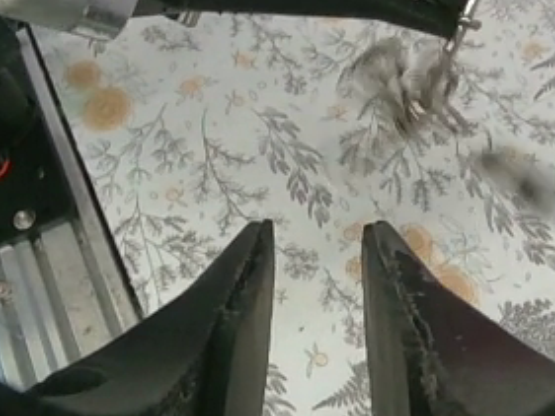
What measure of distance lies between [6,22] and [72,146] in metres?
0.12

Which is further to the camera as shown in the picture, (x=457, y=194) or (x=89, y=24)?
(x=457, y=194)

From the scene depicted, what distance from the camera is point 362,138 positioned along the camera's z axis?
56.2 cm

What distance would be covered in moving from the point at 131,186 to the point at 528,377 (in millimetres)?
508

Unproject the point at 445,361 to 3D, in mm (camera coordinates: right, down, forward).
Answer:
(18, 16, 81)

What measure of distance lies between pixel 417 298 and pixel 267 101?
49.3cm

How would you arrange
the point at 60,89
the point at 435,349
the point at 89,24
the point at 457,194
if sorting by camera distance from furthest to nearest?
1. the point at 60,89
2. the point at 457,194
3. the point at 89,24
4. the point at 435,349

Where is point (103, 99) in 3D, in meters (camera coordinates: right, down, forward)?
(-0.134, -0.085, 0.603)

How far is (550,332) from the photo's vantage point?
0.49m

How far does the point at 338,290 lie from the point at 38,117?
263mm

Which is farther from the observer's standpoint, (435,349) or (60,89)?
(60,89)

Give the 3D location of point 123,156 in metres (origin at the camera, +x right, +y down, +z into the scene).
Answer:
(-0.113, -0.039, 0.578)

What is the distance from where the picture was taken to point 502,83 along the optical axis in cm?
57.0

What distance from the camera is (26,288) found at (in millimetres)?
538

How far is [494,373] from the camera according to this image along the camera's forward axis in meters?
0.08

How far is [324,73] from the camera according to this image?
591 millimetres

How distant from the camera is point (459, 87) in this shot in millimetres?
573

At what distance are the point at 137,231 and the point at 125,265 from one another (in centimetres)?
2.5

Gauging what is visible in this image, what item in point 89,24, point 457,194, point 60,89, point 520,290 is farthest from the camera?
point 60,89

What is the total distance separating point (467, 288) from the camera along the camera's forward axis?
504 mm

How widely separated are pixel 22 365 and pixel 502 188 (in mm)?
340

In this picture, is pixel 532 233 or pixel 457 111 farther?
pixel 457 111

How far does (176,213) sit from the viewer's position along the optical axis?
1.809 ft
